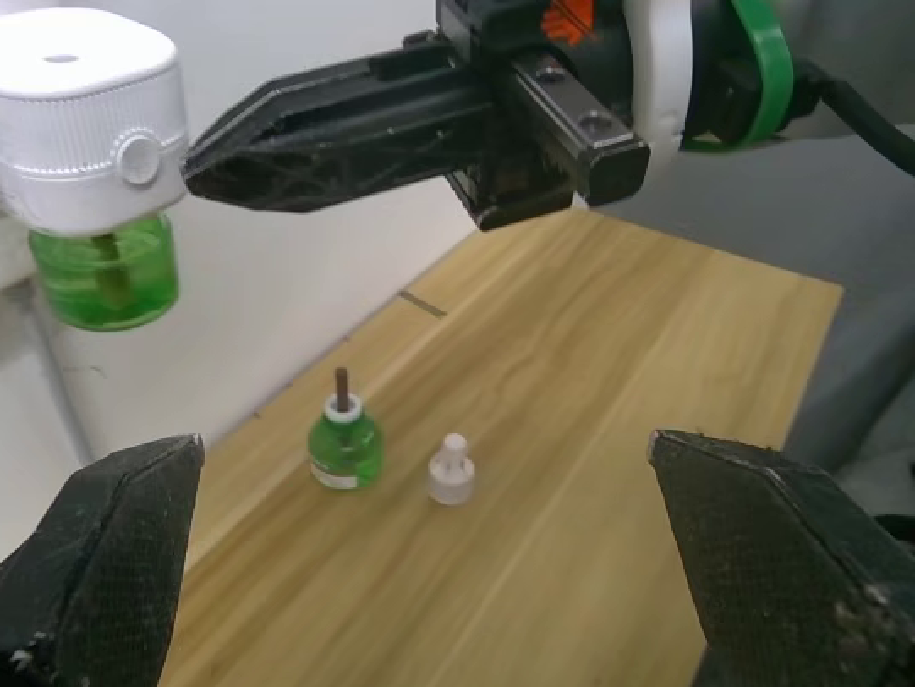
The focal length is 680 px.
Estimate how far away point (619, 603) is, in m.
0.340
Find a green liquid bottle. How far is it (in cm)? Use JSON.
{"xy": [104, 278], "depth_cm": 20.1}
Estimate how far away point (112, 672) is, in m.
0.069
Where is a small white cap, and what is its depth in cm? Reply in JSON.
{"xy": [450, 474], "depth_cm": 38.3}
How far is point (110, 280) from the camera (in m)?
0.202
